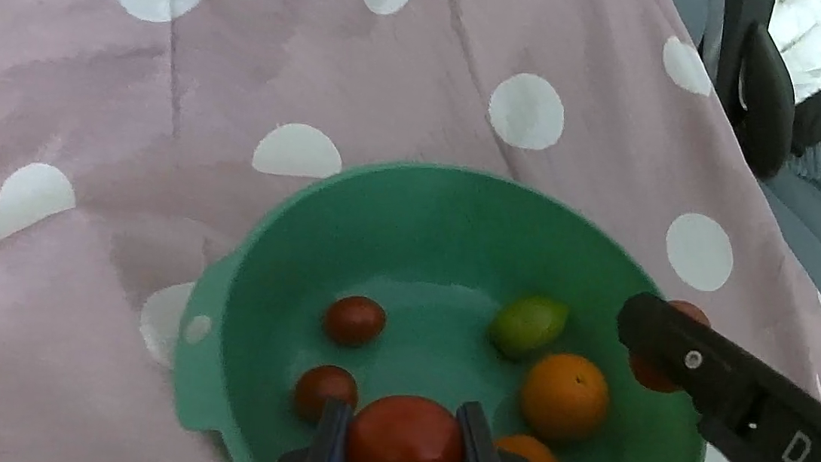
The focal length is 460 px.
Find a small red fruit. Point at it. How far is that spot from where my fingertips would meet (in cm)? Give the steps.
Where the fingertips would meet: pixel (408, 421), depth ≈ 13.1 cm
Small red fruit: pixel (322, 383), depth ≈ 19.5 cm
Forward = object depth − fingertip depth = 19.5 − 13.1 = 6.4 cm
Right of the fingertips ≈ -3.7 cm
Down from the fingertips ≈ 0.1 cm
Distance = √(forward² + right² + down²) = √(6.4² + (-3.7)² + 0.1²) = 7.4 cm
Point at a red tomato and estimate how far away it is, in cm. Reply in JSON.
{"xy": [405, 441], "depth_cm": 10.2}
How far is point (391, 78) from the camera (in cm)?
34.8
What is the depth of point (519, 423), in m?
0.229
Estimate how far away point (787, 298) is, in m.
0.295
